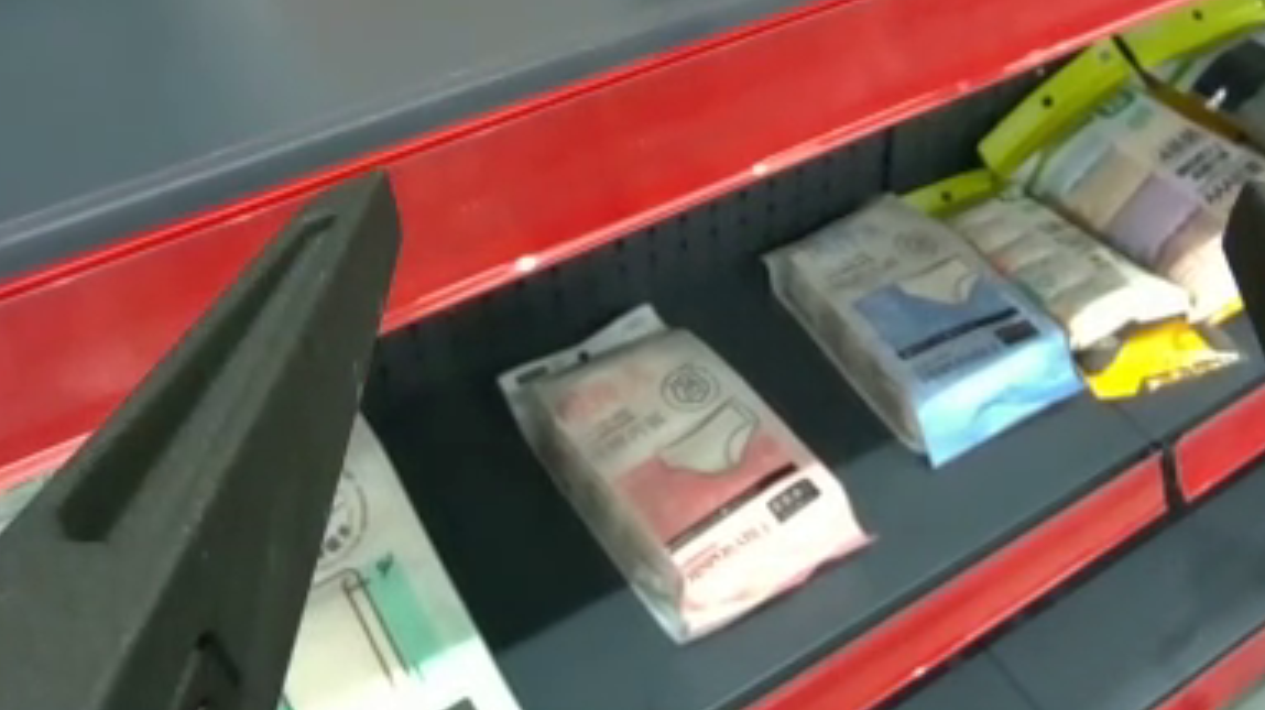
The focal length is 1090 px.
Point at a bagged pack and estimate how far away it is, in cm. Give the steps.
Position in the image: (708, 497)
Endpoints: (592, 526), (760, 404)
Apparent span = sqrt((760 - 592)**2 + (526 - 404)**2) = 208 px
Physical span ~ 12.5 cm
Distance from the camera = focal length * physical span / apparent span = 1090 * 12.5 / 208 = 65.5 cm
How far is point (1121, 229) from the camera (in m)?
0.79
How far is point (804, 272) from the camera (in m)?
0.77
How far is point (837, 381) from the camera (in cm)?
73.9
